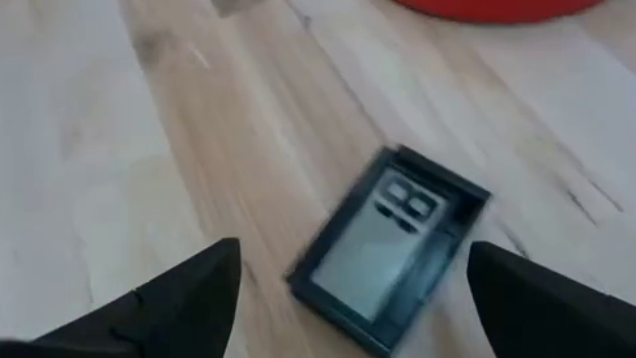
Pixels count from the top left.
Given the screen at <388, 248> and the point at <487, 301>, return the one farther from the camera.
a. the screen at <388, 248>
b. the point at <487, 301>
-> a. the screen at <388, 248>
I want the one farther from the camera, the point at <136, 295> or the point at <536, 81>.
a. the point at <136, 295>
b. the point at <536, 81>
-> b. the point at <536, 81>
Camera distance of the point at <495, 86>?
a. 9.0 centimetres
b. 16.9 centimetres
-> b. 16.9 centimetres
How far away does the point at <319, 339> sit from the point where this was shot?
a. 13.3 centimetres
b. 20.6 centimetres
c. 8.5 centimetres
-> a. 13.3 centimetres
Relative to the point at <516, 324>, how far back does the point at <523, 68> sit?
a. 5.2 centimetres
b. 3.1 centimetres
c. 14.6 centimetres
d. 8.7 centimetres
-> d. 8.7 centimetres
